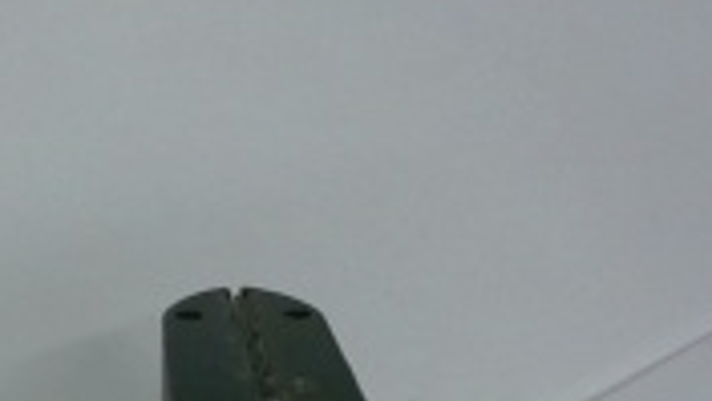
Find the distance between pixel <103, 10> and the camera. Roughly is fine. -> Around 17 centimeters.
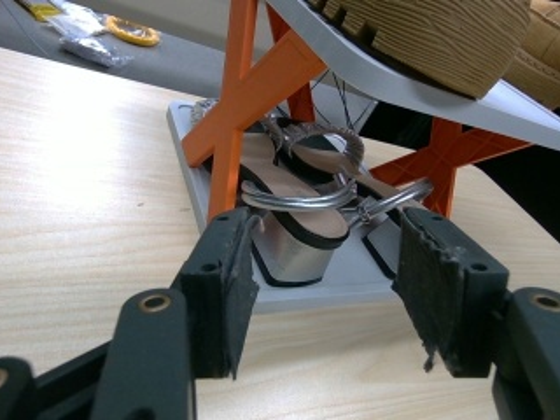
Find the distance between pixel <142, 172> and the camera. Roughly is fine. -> Around 31 centimeters.
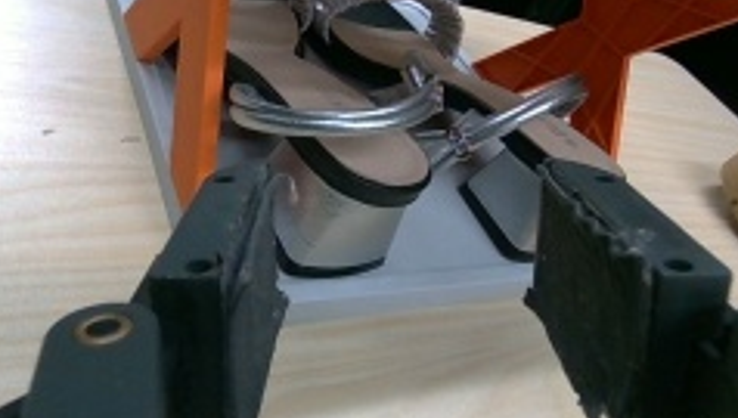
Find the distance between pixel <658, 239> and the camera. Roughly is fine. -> Around 8 centimeters.
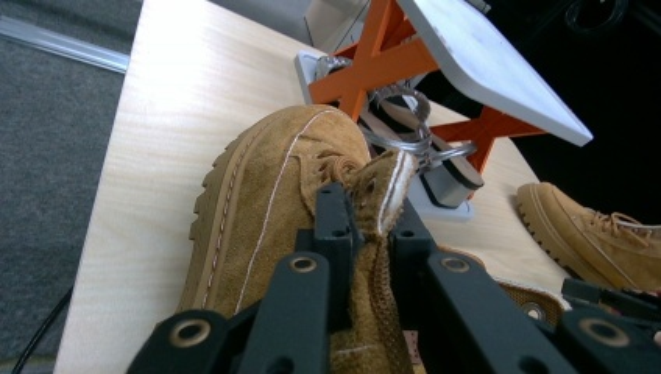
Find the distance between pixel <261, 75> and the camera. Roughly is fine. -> Around 41 centimeters.
